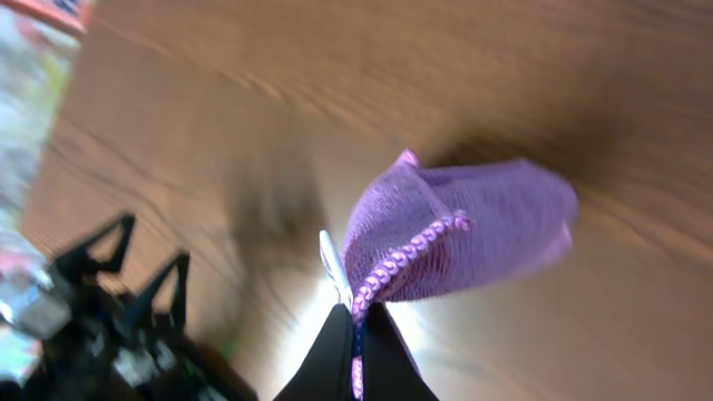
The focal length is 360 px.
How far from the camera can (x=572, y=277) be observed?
0.342 metres

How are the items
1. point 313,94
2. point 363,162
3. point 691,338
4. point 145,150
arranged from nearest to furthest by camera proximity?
point 691,338 → point 363,162 → point 313,94 → point 145,150

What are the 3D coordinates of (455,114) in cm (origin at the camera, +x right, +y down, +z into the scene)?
(11.2, -9.3, 39.6)

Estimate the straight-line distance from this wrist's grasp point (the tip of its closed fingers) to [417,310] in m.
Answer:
0.324

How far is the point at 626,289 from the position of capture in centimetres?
32.4

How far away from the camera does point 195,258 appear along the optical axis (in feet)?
1.753

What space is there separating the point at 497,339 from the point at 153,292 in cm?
33.0

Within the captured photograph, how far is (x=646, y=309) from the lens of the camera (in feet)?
1.040

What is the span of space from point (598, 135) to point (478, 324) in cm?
21.9

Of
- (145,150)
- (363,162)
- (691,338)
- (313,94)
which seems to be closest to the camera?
(691,338)

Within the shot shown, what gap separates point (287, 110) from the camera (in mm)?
485

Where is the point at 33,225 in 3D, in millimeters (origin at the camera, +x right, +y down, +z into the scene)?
(-636, 53, 713)

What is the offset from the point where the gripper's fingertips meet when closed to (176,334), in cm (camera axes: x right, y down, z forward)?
(-17.0, 9.6, 25.1)

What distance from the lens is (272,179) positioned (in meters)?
0.488

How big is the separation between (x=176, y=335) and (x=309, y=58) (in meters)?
0.362

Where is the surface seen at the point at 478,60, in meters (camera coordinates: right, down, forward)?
(0.136, -0.150, 0.390)

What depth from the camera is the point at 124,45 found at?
0.635 m

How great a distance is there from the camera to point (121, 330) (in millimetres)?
299

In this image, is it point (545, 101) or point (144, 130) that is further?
point (144, 130)

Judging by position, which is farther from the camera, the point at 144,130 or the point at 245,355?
the point at 144,130

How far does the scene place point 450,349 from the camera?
381 mm

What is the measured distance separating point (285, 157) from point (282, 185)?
0.037 meters

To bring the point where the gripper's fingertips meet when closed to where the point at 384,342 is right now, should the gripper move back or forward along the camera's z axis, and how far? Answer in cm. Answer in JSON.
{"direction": "back", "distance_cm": 2.5}

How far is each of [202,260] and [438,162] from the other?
0.365m

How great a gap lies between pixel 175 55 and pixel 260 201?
29.8 cm

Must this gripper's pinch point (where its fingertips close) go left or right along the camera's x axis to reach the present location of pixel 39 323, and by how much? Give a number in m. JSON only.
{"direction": "left", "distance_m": 0.246}
